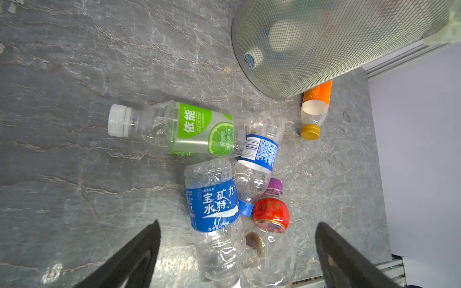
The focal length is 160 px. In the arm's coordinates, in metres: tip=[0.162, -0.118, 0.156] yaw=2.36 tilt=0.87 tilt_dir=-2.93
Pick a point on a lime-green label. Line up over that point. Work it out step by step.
Lime-green label: at (205, 127)
Going straight down, the gripper lands at: (170, 206)
Gap right in the picture ~ 0.021 m
Gap up in the picture ~ 0.090 m
Picture right, in the arm's axes = (cos(yaw), sin(yaw)) = (cos(2.36), sin(2.36)) = (-0.710, 0.704)
Picture up, in the arm's axes = (-sin(yaw), cos(yaw)) = (-0.704, -0.710)
Move = gap right * picture right + gap up * picture up = 0.021 * (-0.710, 0.704) + 0.090 * (-0.704, -0.710) = (-0.078, -0.049) m
Target = tip + move = (0.162, -0.118) + (-0.078, -0.049) = (0.084, -0.167) m
Length of the move = sqrt((-0.078)**2 + (-0.049)**2) = 0.092 m
Lined up to begin with (within 0.02 m)? 0.092 >= 0.02, so no
